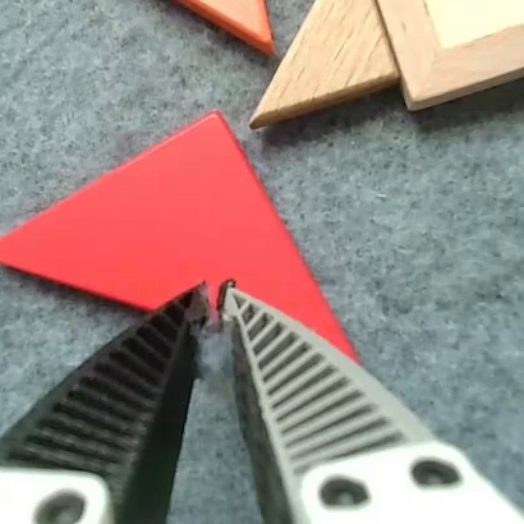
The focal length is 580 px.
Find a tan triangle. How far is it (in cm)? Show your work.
Pixel: (338, 60)
Edge pixels: (299, 31), (394, 82)
Apparent size = √((394 - 299)² + (82 - 31)²) = 108 px
Real size ≈ 2.4 cm
Distance = focal length × real size / apparent size = 580 × 2.4 / 108 = 12.9 cm
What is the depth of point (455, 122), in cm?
13.0
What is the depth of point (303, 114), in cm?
13.6
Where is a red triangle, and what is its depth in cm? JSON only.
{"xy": [182, 217], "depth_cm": 13.1}
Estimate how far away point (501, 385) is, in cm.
12.4
